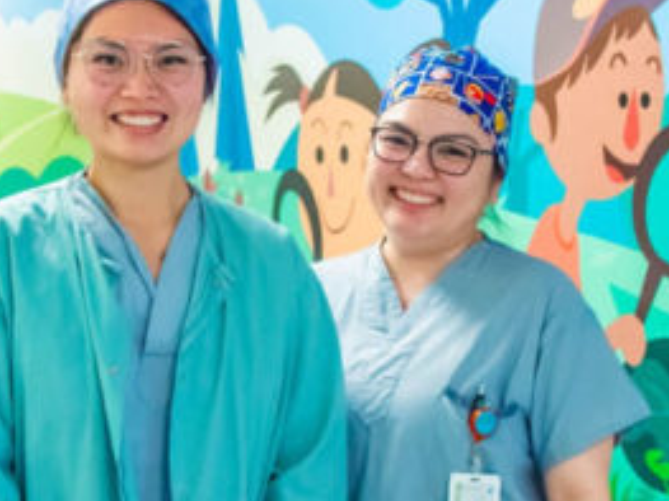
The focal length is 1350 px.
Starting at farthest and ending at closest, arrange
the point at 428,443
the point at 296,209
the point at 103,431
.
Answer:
the point at 296,209
the point at 428,443
the point at 103,431

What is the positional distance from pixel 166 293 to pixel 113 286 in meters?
0.07

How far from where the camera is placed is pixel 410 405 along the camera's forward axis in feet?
5.97

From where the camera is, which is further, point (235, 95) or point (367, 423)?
point (235, 95)

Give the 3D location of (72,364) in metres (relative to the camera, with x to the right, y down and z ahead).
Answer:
(-0.30, 0.13, 1.52)

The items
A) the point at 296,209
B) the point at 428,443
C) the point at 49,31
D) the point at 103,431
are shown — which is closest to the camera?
the point at 103,431

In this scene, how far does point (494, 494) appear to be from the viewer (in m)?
1.78

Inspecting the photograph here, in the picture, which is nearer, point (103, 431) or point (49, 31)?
point (103, 431)

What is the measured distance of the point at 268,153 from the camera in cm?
382

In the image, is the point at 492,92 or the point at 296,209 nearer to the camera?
the point at 492,92

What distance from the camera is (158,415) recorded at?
5.14 feet

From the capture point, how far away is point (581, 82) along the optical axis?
277 cm

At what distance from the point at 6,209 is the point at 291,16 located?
2.21 m

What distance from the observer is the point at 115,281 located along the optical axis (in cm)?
159

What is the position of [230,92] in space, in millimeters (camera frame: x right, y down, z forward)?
(-308, -464, 3982)

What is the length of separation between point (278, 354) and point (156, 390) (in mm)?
160

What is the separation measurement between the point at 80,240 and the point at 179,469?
0.29 metres

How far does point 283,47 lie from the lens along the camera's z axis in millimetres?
3730

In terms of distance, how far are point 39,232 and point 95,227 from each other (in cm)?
7

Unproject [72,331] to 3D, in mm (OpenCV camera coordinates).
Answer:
(-300, 93, 1531)

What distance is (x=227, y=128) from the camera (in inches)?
158

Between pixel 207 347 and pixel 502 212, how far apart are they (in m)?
1.50

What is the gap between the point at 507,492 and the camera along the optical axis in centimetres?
182
